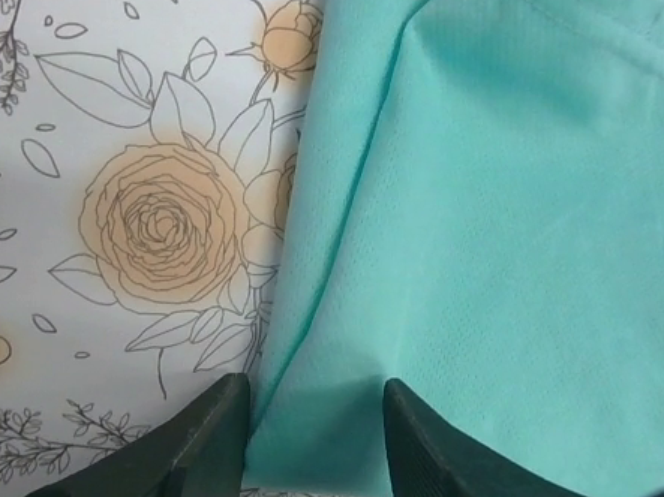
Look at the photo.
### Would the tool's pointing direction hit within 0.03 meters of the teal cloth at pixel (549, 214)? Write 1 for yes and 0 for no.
0

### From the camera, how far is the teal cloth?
0.181 meters, roughly.

